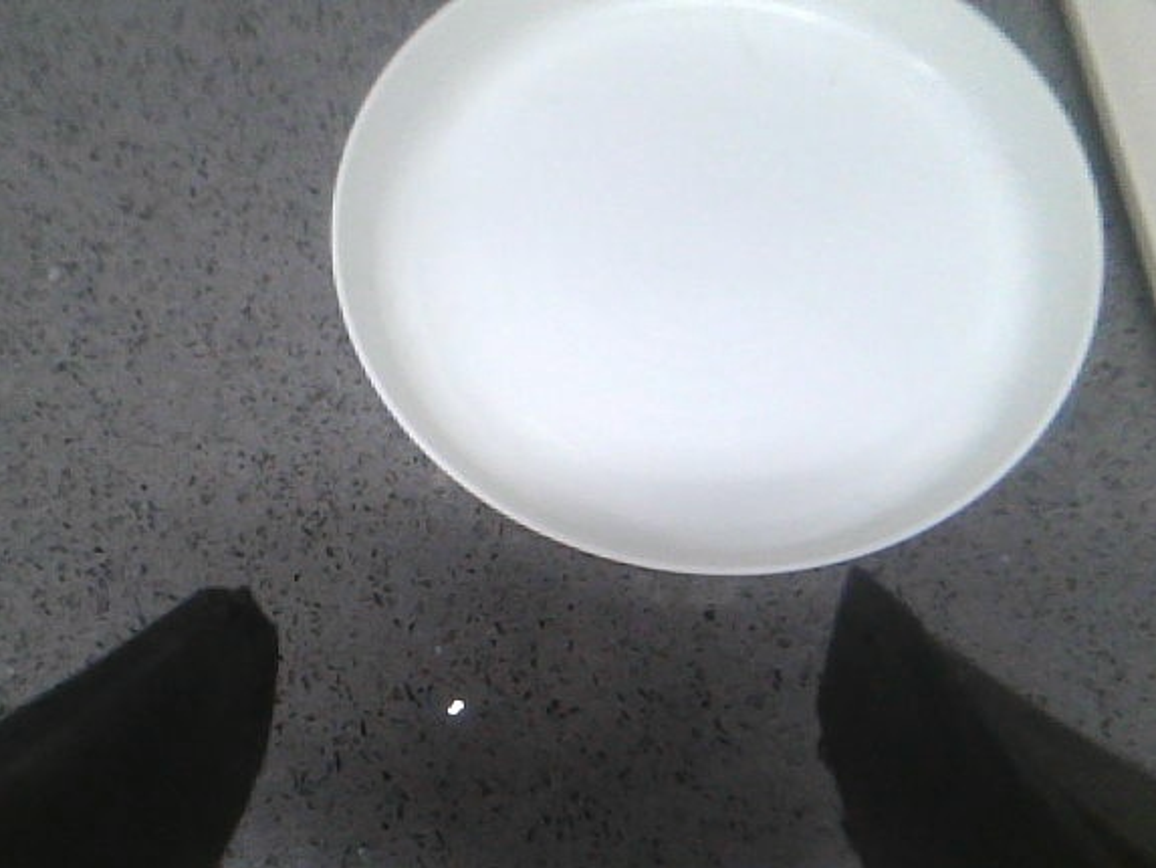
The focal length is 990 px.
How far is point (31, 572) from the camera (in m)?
0.24
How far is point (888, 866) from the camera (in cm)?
9.3
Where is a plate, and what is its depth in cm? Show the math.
Pixel: (723, 283)
Opposite edges: (337, 286), (1100, 286)
Size in the image = 1100 − 337 = 763 px
Physical size ≈ 18.0 cm
Distance from the camera = focal length × physical size / size in the image = 990 × 18.0 / 763 = 23.4 cm
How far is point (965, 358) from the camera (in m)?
0.24
